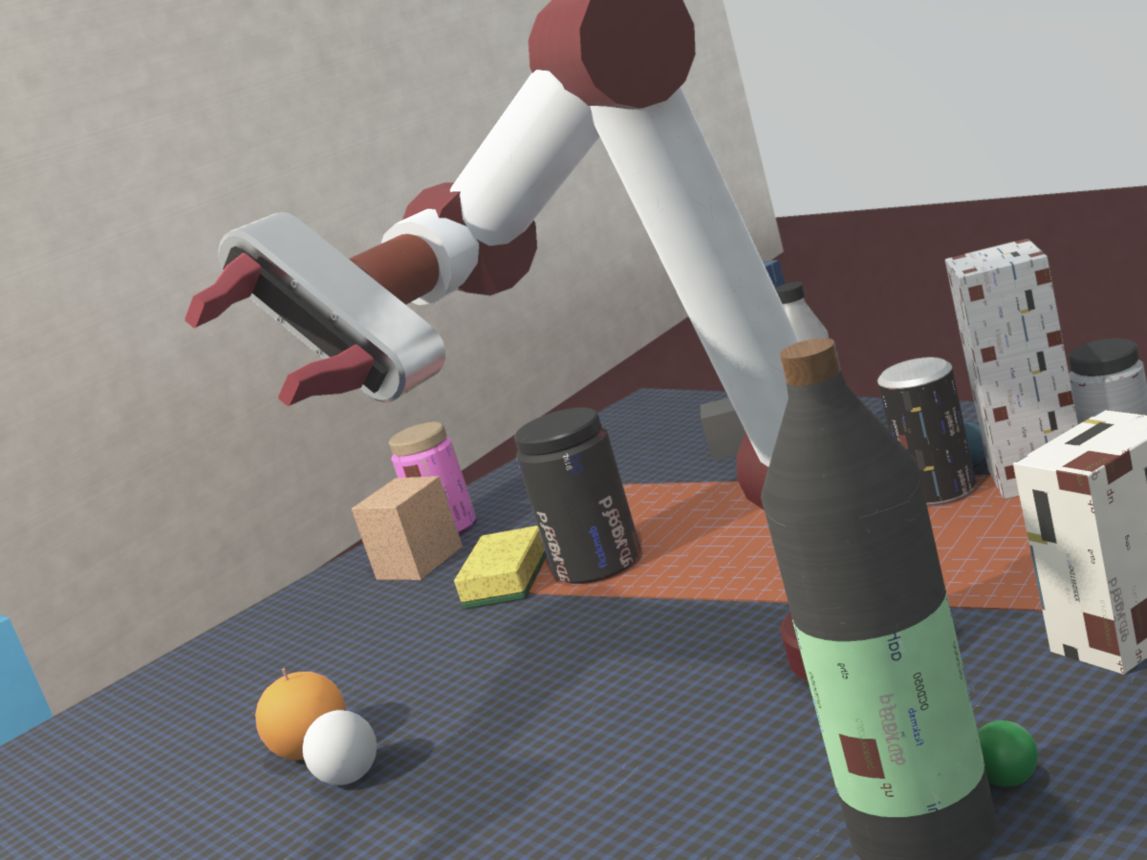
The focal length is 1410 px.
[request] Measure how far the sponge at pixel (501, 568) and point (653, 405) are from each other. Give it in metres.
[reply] 0.52
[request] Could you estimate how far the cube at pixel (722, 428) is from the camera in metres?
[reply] 1.54
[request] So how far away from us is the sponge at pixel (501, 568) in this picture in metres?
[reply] 1.34
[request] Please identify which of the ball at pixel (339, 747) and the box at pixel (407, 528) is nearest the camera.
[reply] ball
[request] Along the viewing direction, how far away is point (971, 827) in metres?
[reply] 0.81
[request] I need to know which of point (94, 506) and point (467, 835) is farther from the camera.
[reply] point (94, 506)
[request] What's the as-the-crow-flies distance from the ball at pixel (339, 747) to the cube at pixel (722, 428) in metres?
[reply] 0.63
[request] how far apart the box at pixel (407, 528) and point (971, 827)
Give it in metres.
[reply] 0.76
